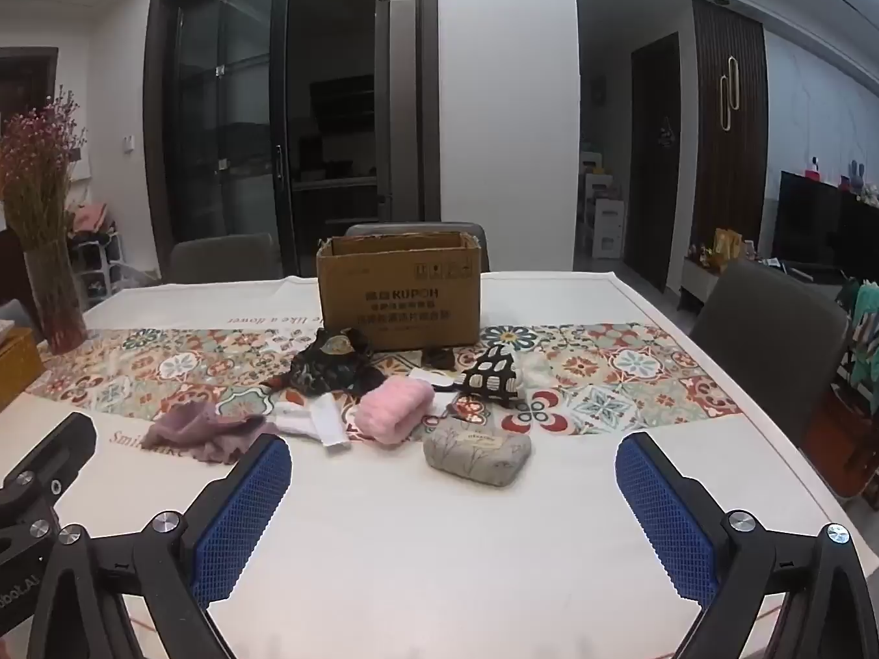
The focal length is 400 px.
Operator: If a lid made to fit the pink roll were put over the open cardboard box at (400, 292), would it be too small?
Robot: Yes.
Operator: If both sat the same distance from one lamp, which of the grey pouch or the open cardboard box at (400, 292) would cast the larger shadow?
Robot: The open cardboard box.
